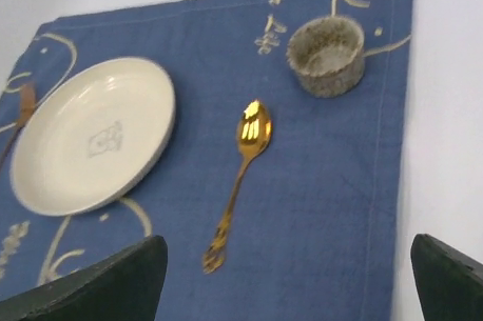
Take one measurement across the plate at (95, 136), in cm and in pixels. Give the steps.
Real span ≈ 19.8 cm
Edges: (26, 206), (163, 69)
Apparent span = √((163 - 26)² + (206 - 69)²) = 194 px
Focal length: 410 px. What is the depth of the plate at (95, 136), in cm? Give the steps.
Distance from the camera = focal length · real span / apparent span = 410 · 19.8 / 194 = 41.8 cm
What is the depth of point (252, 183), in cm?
37.4
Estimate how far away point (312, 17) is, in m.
0.444
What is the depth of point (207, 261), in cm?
35.3
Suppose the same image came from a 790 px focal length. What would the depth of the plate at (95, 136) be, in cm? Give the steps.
Distance from the camera = focal length · real span / apparent span = 790 · 19.8 / 194 = 80.6 cm
